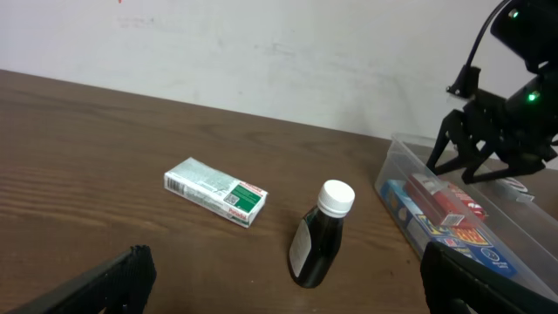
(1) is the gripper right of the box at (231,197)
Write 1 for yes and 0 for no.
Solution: 1
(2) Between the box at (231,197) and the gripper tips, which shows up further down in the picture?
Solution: In the picture, the gripper tips appear further down.
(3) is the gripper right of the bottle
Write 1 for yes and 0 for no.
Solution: 0
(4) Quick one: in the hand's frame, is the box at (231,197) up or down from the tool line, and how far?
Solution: The gripper's vertical error to the box at (231,197), expressed in its own frame, is 4.6 in down.
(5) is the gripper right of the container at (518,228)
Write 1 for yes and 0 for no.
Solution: 0
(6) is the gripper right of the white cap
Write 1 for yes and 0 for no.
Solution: 0
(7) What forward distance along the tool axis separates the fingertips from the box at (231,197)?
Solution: That'd be 8.2 in.
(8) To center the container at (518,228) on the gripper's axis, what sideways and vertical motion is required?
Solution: It's 12.0 in right and 6.6 in down in the gripper's frame.
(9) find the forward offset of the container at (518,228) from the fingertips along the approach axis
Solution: Something like 8.4 in.
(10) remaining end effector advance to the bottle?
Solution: Looks like 5.1 in.
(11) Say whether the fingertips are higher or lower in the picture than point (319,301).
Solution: The fingertips are higher in the picture.
